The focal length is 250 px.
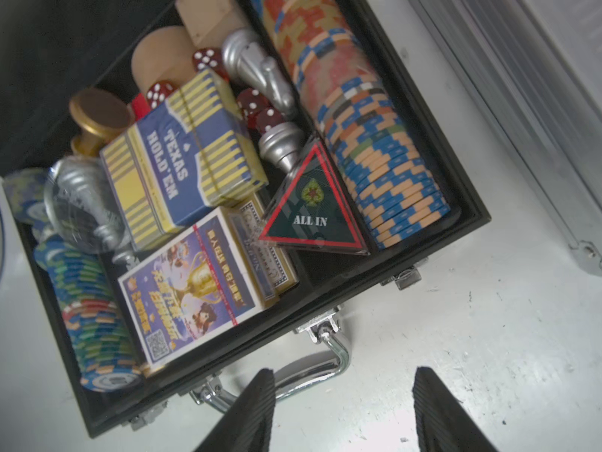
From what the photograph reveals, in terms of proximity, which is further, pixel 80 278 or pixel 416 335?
pixel 80 278

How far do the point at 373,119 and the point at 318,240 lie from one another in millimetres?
58

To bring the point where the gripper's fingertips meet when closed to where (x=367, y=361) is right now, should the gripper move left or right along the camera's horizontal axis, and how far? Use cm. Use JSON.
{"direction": "right", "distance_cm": 2.9}

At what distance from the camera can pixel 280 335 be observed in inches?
5.41

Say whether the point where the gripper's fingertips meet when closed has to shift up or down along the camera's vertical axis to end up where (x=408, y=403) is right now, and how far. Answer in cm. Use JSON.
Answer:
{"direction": "down", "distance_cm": 4.4}

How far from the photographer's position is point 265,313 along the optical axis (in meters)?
0.137

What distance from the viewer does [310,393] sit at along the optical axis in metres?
0.160

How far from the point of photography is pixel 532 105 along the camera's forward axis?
0.100 metres

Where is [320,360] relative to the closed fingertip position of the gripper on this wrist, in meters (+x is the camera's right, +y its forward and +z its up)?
(0.001, 0.066, -0.026)

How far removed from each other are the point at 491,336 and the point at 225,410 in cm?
13.7

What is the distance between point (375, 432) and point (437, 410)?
10.7 cm

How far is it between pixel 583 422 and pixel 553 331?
4.5 centimetres

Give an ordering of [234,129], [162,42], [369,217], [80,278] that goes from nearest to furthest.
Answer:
[369,217], [234,129], [162,42], [80,278]

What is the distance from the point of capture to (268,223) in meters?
0.136

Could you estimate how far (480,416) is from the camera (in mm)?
130

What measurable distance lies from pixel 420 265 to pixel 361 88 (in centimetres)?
9.3

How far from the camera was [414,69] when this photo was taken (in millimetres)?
145

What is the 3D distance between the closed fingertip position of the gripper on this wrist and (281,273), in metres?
0.058

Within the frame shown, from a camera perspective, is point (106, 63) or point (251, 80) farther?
point (106, 63)

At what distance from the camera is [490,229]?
13.2 cm

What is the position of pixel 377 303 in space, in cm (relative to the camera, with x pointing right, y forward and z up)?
(4.7, 15.0, -4.4)

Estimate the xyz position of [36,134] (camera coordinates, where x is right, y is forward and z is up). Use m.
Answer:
(-0.193, 0.202, 0.062)

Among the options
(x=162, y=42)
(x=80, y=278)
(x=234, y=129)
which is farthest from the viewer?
(x=80, y=278)

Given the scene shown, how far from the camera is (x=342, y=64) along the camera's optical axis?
115mm

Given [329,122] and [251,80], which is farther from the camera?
[251,80]

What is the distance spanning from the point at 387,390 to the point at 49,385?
0.296 metres

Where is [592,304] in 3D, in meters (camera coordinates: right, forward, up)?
(0.147, 0.116, -0.037)
